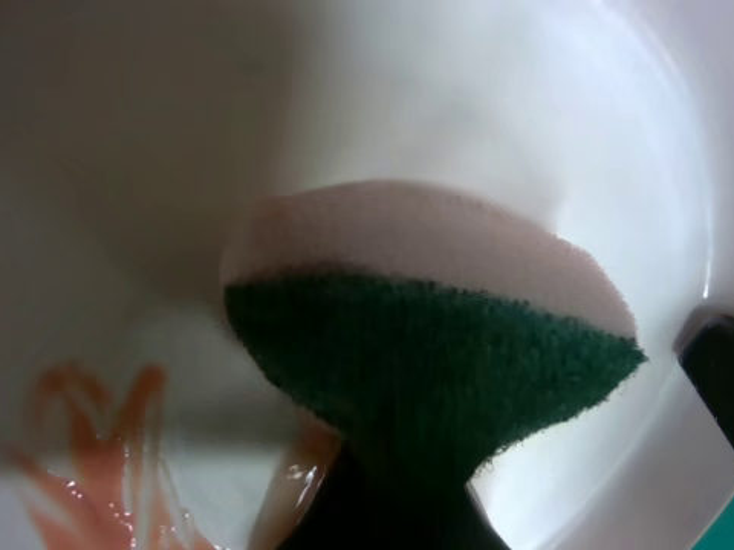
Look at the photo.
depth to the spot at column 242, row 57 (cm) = 6
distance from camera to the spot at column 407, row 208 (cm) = 8
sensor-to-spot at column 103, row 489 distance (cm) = 8
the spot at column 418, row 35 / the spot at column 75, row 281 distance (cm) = 6
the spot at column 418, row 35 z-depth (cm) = 7
